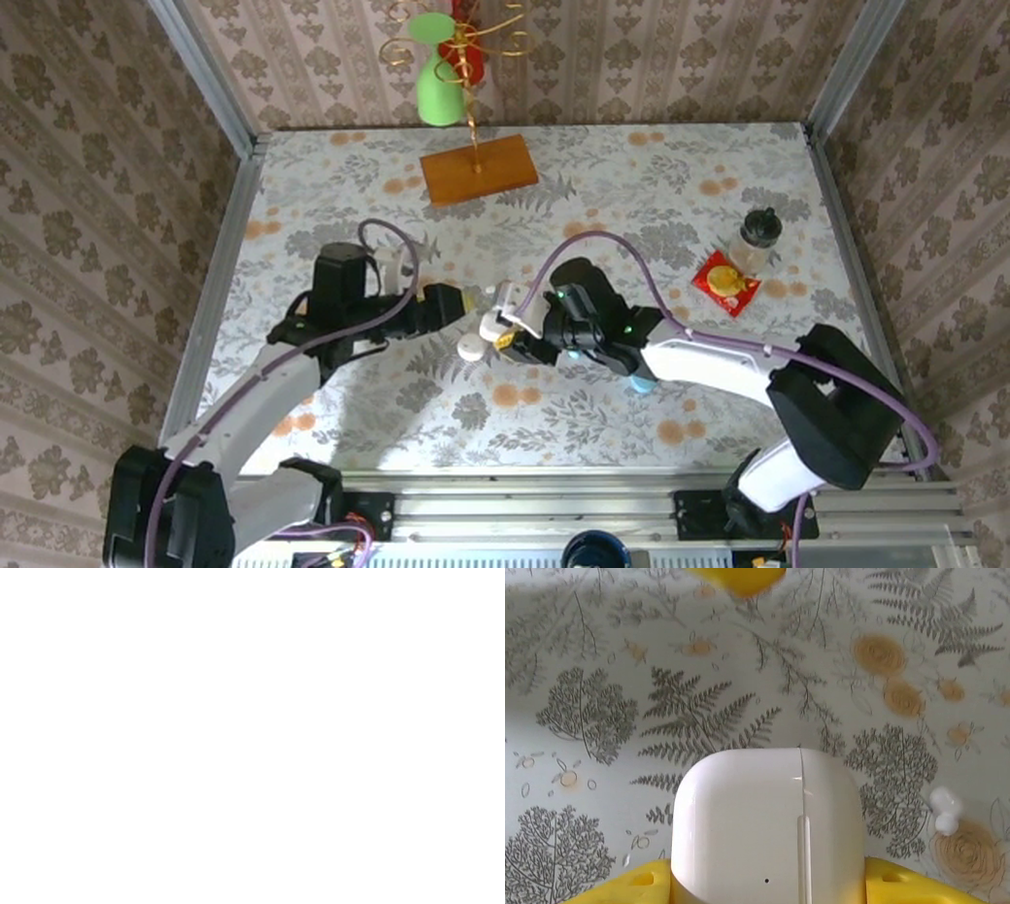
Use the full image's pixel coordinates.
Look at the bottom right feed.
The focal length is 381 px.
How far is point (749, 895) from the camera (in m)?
0.074
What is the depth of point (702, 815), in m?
0.080
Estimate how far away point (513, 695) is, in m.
0.235
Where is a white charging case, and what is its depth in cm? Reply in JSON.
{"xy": [767, 856], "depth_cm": 7.6}
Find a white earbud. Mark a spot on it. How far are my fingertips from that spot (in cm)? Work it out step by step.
Where the fingertips would meet: at (765, 881), depth: about 9.3 cm
White earbud: at (944, 809), depth: about 21.4 cm
Forward = object depth - fingertip depth = 21.4 - 9.3 = 12.1 cm
Right of the fingertips: about 10.3 cm
Down from the fingertips: about 0.5 cm
Distance = sqrt(forward^2 + right^2 + down^2) = sqrt(12.1^2 + 10.3^2 + 0.5^2) = 15.9 cm
